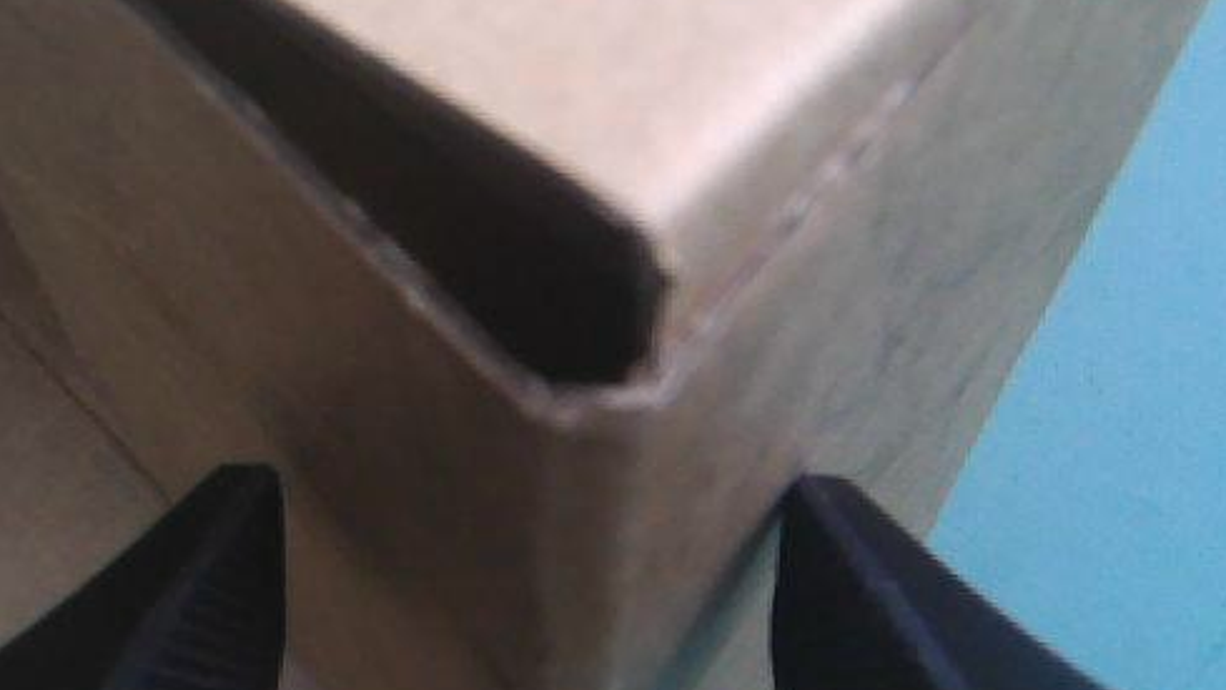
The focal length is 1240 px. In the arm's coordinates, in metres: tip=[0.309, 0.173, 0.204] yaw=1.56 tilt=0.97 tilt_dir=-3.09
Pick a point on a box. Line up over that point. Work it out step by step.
Box: at (552, 116)
Spot straight below the gripper: (527, 553)
Gap right in the image ~ 0.006 m
Gap up in the image ~ -0.001 m
Image right, in the arm's axes = (cos(yaw), sin(yaw)) = (cos(1.56), sin(1.56)) = (0.011, 1.000)
Image up, in the arm's axes = (-sin(yaw), cos(yaw)) = (-1.000, 0.011)
Move = gap right * image right + gap up * image up = 0.006 * (0.011, 1.000) + (-0.001) * (-1.000, 0.011) = (0.001, 0.006) m
Target = tip + move = (0.309, 0.173) + (0.001, 0.006) = (0.310, 0.179) m
Length of the move = sqrt(0.001**2 + 0.006**2) = 0.006 m
Lined up already (within 0.02 m)? 0.006 < 0.02, so yes
